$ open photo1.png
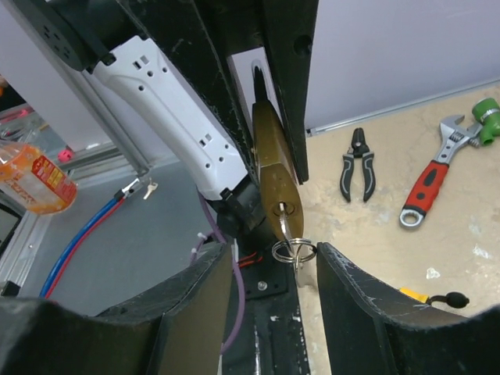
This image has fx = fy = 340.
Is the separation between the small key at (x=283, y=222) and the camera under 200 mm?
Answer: Yes.
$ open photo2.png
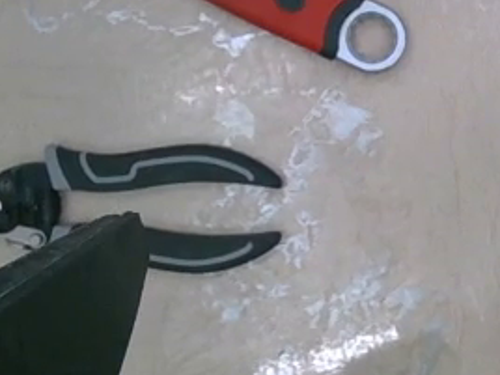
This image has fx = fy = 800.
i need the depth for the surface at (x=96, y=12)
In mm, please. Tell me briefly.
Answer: Looks like 381 mm.
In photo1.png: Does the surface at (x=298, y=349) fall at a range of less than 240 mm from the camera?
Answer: No.
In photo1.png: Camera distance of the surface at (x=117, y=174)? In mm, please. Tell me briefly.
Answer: Estimated at 795 mm.
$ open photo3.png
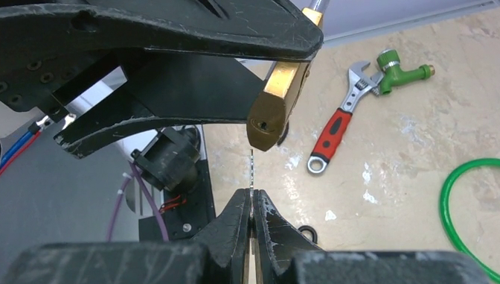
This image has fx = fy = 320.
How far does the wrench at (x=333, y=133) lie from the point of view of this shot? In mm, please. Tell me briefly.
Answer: Depth: 557 mm.
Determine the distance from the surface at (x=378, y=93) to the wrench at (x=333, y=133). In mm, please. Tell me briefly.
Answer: Somewhere around 125 mm.
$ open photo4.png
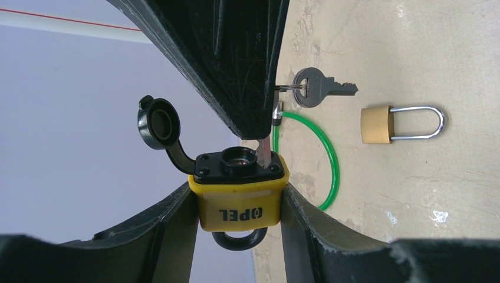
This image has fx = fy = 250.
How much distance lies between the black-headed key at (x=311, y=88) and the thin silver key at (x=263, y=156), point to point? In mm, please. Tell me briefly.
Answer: Close to 39 mm.
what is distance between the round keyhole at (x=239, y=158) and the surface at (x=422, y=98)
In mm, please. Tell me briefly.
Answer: Approximately 326 mm.
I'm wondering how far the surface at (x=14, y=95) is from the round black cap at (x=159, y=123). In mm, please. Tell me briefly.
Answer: ~644 mm
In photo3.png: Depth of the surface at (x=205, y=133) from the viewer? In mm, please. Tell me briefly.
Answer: Around 613 mm.
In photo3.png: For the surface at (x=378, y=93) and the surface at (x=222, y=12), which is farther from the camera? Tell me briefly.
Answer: It would be the surface at (x=378, y=93).
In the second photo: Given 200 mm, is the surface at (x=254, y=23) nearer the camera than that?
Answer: No.
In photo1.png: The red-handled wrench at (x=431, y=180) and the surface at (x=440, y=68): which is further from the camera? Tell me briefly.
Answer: My answer is the surface at (x=440, y=68).
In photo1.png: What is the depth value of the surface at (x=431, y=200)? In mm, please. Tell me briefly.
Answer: 478 mm or so.
